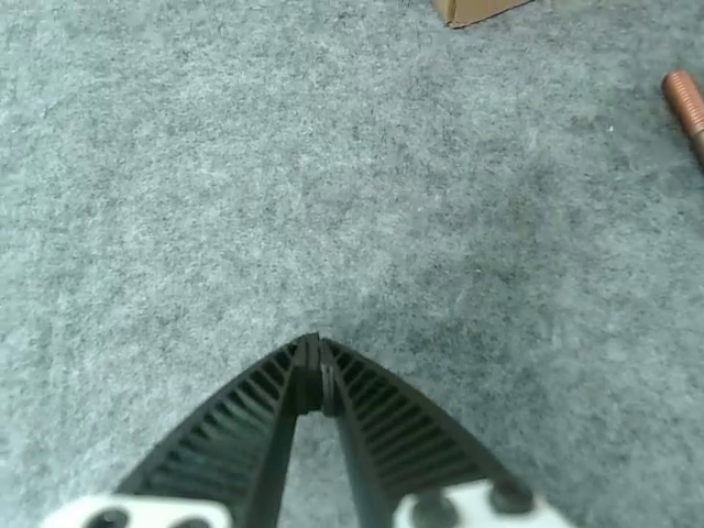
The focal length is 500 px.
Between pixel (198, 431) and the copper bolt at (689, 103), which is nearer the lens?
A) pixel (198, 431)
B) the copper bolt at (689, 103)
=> A
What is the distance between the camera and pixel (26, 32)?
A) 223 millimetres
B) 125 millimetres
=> A
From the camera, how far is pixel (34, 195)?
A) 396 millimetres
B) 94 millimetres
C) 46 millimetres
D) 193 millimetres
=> D
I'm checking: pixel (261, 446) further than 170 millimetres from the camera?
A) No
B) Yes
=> A
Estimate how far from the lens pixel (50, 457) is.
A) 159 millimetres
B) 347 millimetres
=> A
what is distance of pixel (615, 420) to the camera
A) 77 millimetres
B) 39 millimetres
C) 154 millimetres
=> C
